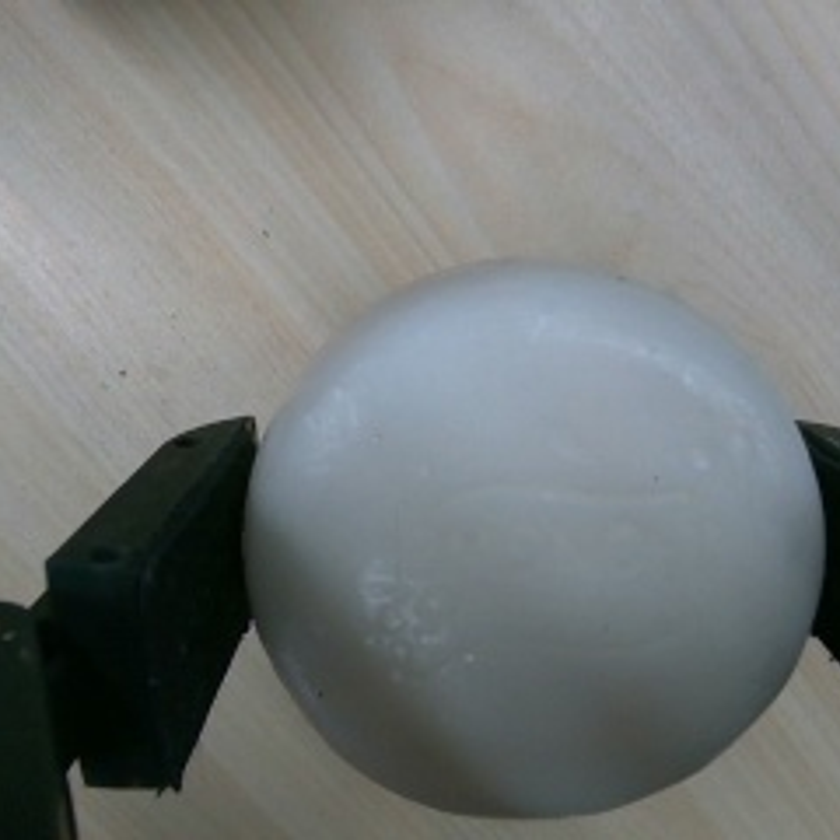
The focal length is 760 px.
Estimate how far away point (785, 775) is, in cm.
18.5
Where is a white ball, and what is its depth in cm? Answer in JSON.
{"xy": [533, 540], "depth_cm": 7.3}
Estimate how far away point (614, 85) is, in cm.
16.0
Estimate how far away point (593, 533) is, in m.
0.072
